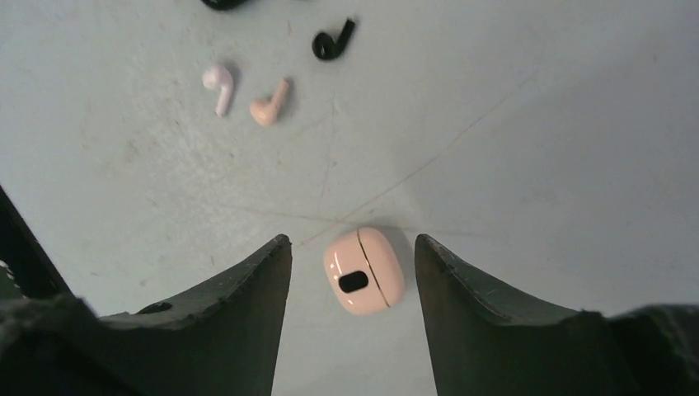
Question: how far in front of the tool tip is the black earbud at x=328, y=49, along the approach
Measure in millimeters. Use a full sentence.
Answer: The black earbud at x=328, y=49 lies ahead of the gripper tips, along the gripper axis, by 122 millimeters.

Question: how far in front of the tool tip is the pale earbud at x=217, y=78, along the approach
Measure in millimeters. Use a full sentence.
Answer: The pale earbud at x=217, y=78 lies ahead of the gripper tips, along the gripper axis, by 115 millimeters.

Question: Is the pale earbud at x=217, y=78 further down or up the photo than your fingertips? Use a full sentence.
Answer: The pale earbud at x=217, y=78 is further up in the photo.

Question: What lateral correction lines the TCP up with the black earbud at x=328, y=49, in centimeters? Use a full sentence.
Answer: The lateral shift required before the jaws line up with the black earbud at x=328, y=49 is 1.4 centimeters to the left.

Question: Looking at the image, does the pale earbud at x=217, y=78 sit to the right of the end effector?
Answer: No

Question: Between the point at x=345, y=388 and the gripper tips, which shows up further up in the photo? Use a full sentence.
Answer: In the photo, the gripper tips appear further up.

